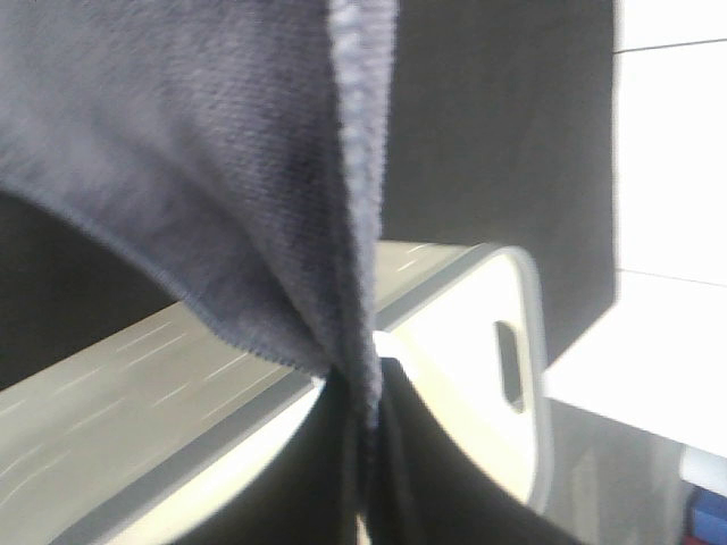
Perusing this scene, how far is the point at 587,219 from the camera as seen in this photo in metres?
0.912

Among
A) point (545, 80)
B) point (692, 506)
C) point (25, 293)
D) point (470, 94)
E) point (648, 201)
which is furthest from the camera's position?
point (692, 506)

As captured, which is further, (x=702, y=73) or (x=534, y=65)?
(x=702, y=73)

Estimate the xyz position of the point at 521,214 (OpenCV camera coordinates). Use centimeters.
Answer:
(21.1, -5.2, 76.1)

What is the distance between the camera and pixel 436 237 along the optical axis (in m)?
0.655

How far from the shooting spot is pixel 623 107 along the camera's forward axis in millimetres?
1012

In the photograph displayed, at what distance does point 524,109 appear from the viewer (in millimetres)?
721

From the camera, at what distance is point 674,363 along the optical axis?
3.809ft

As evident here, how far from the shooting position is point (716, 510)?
8.805 ft

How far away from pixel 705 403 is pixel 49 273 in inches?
47.86

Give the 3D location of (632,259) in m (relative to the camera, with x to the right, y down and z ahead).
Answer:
(0.536, 0.013, 1.146)

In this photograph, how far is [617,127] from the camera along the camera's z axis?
102.2 cm

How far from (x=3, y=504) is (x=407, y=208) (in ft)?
1.434

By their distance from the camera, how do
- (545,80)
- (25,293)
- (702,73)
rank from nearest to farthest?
(25,293), (545,80), (702,73)

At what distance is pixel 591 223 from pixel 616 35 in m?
0.313

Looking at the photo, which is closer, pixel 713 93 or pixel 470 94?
pixel 470 94

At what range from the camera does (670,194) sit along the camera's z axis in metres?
1.037

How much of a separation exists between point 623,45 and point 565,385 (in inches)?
30.98

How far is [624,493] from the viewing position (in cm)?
215.9

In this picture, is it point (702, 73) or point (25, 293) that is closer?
point (25, 293)

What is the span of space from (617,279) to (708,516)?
230.1 centimetres

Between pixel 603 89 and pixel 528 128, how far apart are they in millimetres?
214

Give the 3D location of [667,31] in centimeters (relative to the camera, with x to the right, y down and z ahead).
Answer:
(47.8, -35.0, 90.5)
